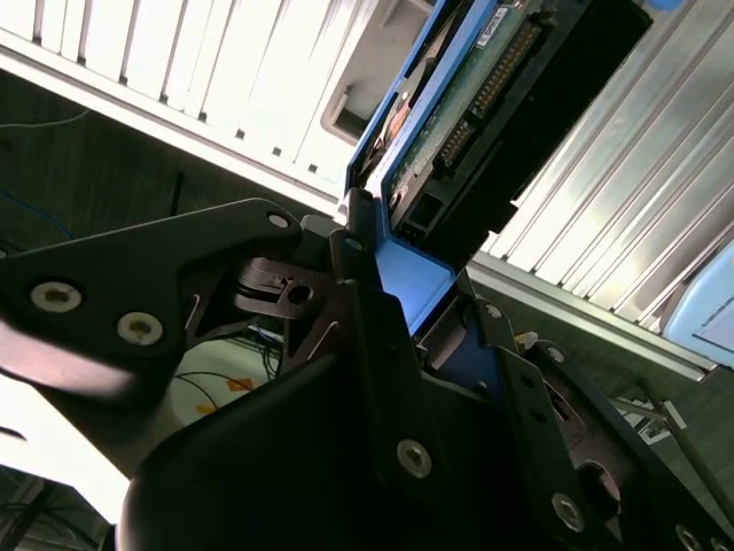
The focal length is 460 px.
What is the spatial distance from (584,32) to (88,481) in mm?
129

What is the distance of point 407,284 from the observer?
137 mm

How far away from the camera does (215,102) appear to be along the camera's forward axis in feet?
1.457

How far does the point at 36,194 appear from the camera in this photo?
4.580 ft

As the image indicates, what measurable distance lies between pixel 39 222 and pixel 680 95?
1687mm

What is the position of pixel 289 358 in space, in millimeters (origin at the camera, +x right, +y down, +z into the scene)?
(-19, 21, 112)

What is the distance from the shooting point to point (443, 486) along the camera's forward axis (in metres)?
0.066

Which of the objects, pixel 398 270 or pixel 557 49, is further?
pixel 398 270

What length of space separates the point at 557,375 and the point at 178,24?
1.468 ft

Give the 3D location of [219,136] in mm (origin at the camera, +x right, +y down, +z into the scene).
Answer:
(-150, -141, 463)

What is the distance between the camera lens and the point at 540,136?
0.370 ft

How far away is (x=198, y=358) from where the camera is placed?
4.837ft

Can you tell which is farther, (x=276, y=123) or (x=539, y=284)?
(x=539, y=284)

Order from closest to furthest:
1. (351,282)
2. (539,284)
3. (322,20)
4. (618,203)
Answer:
(351,282), (322,20), (618,203), (539,284)

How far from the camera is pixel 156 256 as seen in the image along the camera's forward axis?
8.4 cm

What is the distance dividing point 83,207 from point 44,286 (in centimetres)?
159.6

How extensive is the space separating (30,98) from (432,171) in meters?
1.544

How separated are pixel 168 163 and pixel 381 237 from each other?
1.365 metres

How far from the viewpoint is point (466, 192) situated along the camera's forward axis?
0.123 m

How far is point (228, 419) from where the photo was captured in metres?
0.066

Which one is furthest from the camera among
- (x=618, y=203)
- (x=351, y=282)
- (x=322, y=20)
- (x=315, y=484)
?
(x=618, y=203)

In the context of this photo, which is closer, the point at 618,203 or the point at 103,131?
the point at 618,203

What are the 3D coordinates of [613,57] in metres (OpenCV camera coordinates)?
(0.056, -0.049, 0.102)
